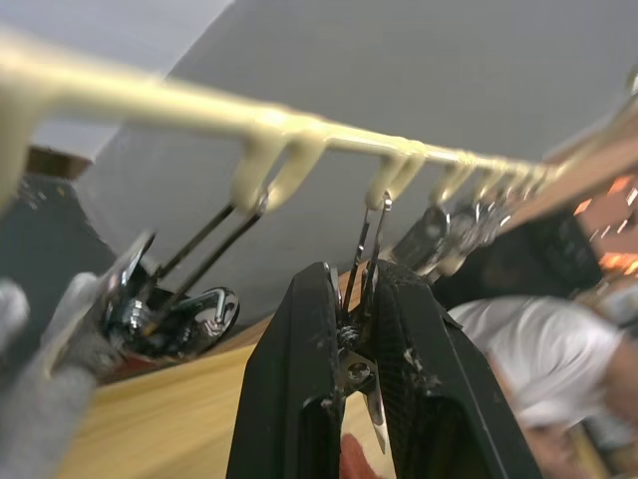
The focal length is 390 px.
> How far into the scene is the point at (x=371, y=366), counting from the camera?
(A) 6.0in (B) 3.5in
B
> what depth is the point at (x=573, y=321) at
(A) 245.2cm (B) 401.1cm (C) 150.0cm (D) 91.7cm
D
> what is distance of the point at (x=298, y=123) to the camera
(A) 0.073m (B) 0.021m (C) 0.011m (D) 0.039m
A
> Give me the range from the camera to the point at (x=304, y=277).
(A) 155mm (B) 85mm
B
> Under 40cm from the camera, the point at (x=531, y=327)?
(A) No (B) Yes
A
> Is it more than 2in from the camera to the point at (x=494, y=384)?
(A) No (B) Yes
B
